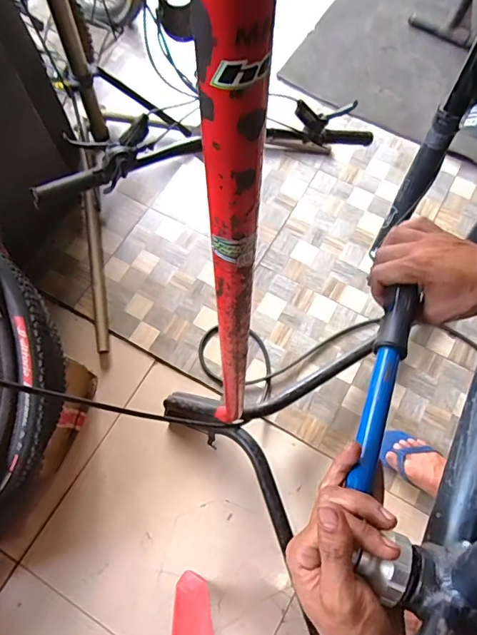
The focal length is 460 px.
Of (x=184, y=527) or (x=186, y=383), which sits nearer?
(x=184, y=527)

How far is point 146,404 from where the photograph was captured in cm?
122.5

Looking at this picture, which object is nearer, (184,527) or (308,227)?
(184,527)

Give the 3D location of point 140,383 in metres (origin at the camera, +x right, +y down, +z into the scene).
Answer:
(-0.265, 0.178, 1.252)

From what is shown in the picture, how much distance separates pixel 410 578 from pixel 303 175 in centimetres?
134.3

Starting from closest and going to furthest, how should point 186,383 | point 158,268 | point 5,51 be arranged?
point 5,51 < point 186,383 < point 158,268

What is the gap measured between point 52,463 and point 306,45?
1592mm

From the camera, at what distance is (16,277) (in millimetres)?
846

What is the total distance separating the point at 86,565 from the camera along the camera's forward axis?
1.105 m

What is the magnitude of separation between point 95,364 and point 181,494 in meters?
0.418

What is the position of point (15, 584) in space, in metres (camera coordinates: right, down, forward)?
(-0.518, 0.620, 1.077)

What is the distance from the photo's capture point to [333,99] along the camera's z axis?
161.7cm

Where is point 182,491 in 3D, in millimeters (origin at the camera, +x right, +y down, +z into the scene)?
(-139, 433, 1151)

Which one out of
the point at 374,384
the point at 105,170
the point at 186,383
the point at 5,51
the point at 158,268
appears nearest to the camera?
the point at 374,384

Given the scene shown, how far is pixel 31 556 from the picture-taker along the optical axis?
3.623 feet

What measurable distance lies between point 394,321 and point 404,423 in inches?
33.94

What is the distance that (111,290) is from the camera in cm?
135.4

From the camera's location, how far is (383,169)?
149.2cm

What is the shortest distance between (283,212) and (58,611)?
1.203 meters

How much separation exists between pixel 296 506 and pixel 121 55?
162.3 centimetres

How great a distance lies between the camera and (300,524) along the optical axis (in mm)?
1107

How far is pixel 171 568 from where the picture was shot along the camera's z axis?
1083 millimetres

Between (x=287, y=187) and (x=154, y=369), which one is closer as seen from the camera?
(x=154, y=369)
